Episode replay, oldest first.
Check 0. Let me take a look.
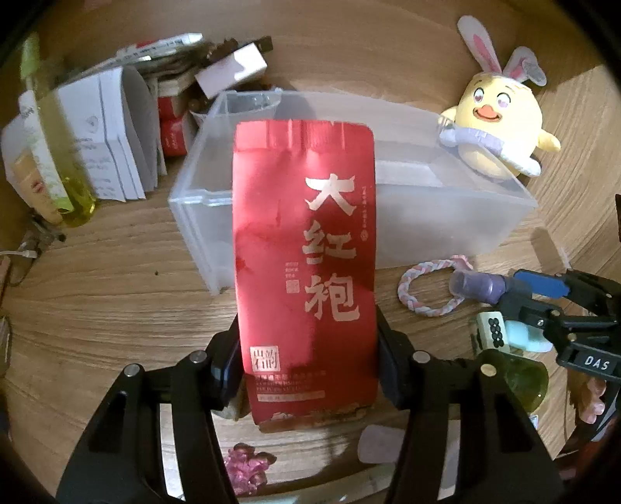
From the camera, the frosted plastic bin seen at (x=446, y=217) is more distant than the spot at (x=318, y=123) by 4 centimetres.
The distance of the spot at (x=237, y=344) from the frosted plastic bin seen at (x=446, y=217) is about 13 centimetres.
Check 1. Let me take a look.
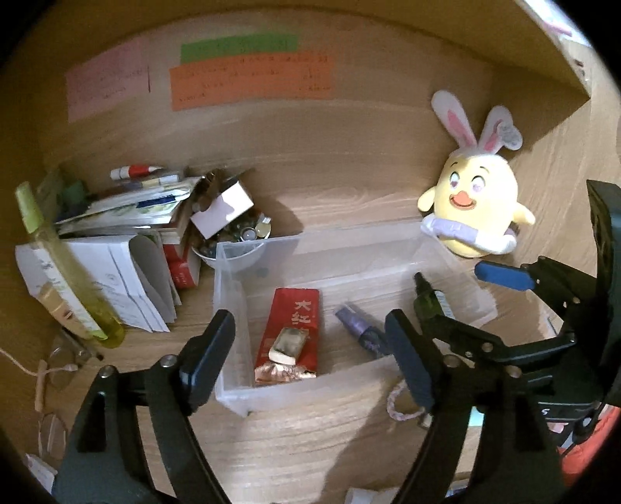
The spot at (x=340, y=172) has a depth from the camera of 35 centimetres.
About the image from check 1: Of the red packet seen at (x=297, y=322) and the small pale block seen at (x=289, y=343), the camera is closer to the small pale block.
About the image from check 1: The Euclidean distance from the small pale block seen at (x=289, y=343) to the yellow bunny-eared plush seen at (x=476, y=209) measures 31 centimetres.
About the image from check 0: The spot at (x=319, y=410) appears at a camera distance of 8 centimetres.
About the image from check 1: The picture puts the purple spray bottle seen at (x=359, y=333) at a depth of 23 centimetres.
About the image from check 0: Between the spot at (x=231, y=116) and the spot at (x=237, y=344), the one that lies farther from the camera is the spot at (x=231, y=116).
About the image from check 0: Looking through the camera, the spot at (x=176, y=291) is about 14 centimetres away.
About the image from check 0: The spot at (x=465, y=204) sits 12 centimetres from the camera.
